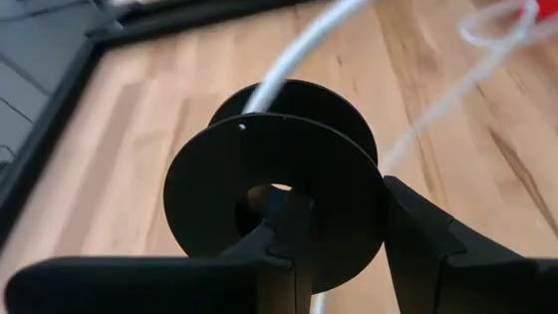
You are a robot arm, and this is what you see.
Looking at this photo, what's the depth of the black spool at x=274, y=194? -> The black spool at x=274, y=194 sits about 10.3 cm away.
what sideways move puts the gripper in line with the black spool at x=274, y=194? -> Just about 2.5 cm left.
